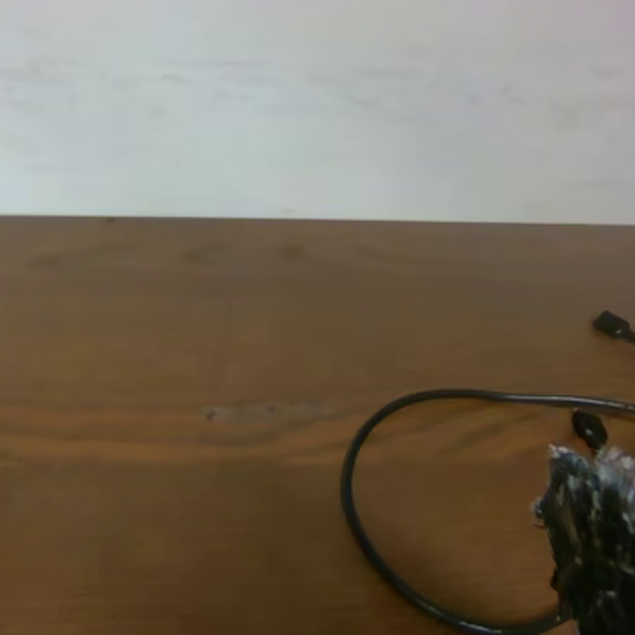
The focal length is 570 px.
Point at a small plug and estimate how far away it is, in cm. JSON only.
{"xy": [590, 429], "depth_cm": 35.1}
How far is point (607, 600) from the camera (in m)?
0.08
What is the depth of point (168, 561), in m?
0.27
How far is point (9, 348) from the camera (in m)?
0.40
